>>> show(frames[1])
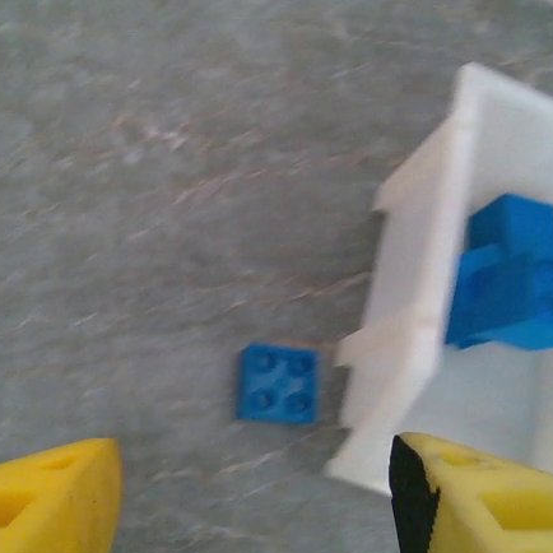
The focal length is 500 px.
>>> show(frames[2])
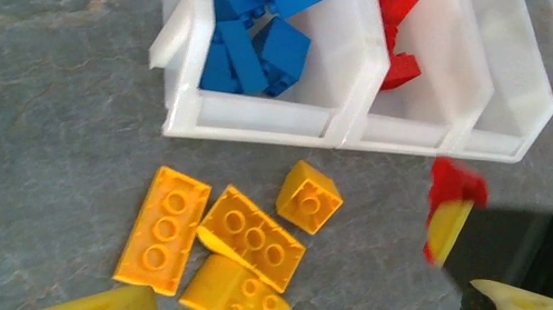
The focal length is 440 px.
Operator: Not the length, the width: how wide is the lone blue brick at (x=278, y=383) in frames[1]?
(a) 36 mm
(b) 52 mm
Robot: a
